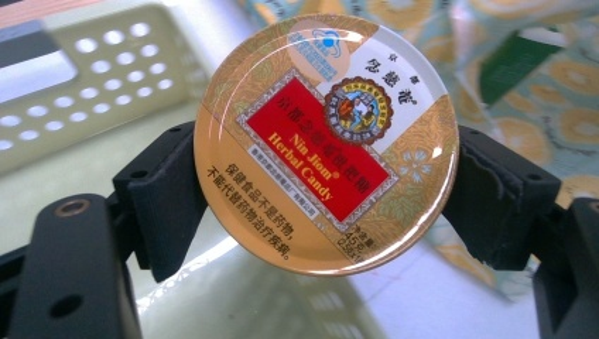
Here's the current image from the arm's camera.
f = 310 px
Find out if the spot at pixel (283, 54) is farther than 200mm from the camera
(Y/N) N.
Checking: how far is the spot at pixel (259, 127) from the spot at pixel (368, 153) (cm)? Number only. 2.6
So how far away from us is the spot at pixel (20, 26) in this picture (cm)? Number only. 15.8
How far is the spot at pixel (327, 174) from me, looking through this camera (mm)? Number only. 71
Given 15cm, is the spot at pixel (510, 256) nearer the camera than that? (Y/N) Y.
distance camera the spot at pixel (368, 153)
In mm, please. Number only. 71
